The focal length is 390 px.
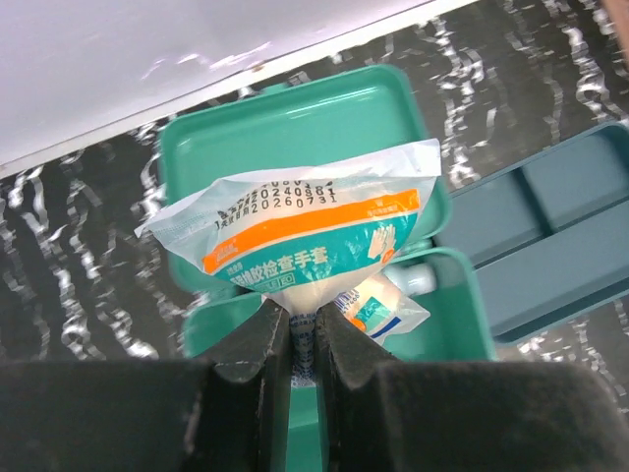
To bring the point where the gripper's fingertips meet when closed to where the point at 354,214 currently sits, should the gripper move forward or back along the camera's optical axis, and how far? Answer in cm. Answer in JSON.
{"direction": "back", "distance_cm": 3.4}

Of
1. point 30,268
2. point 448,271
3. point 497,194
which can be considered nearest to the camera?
point 448,271

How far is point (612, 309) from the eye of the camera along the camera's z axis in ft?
1.27

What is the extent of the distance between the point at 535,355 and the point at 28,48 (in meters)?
0.53

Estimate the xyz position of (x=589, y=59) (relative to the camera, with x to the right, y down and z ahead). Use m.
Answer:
(0.294, -0.187, 0.398)

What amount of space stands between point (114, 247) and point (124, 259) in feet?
0.06

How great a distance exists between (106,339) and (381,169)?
1.310ft

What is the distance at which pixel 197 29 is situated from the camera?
34.2 cm

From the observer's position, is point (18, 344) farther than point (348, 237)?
Yes

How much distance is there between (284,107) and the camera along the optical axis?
34.2 cm

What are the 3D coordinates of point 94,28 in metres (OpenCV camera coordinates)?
(-0.165, -0.164, 0.297)

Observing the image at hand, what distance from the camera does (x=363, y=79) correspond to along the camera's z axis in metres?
0.33

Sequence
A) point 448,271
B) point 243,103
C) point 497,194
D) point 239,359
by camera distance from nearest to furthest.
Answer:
point 239,359 → point 448,271 → point 243,103 → point 497,194

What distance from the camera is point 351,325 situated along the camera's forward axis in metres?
0.10

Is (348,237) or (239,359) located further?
(348,237)

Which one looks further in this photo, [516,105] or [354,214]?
[516,105]

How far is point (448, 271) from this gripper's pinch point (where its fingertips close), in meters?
0.20

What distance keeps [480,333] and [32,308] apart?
45.0 centimetres

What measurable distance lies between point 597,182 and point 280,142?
32.4cm

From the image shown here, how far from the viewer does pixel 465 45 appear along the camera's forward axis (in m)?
0.41

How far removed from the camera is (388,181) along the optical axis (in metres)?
0.12

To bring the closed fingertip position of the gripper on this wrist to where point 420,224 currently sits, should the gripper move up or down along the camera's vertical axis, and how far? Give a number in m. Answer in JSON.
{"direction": "up", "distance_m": 0.029}

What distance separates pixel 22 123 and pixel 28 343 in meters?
0.23

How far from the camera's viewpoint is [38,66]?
313mm

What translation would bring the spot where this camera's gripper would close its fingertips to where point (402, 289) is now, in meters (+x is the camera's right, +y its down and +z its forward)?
(0.091, 0.029, 0.215)

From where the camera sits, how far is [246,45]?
0.40 meters

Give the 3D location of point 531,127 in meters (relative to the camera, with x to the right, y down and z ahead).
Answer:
(0.233, -0.116, 0.399)
